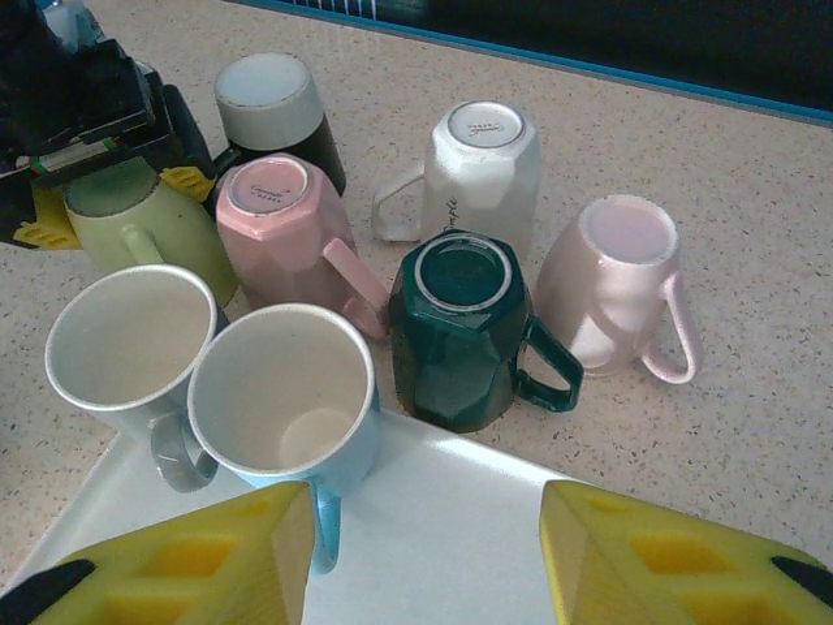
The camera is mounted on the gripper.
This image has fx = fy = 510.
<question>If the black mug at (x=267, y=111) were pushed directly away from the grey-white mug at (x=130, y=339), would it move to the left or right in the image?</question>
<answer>right</answer>
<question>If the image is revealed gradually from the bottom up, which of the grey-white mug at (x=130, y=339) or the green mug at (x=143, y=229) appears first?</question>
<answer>the grey-white mug</answer>
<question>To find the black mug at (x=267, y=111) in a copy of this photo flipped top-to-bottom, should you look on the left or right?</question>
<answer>left</answer>
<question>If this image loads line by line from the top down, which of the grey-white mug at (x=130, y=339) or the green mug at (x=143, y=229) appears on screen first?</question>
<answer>the green mug</answer>
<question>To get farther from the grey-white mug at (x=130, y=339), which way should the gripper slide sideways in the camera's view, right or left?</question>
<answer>right</answer>
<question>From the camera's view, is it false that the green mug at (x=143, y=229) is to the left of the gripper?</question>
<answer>no</answer>
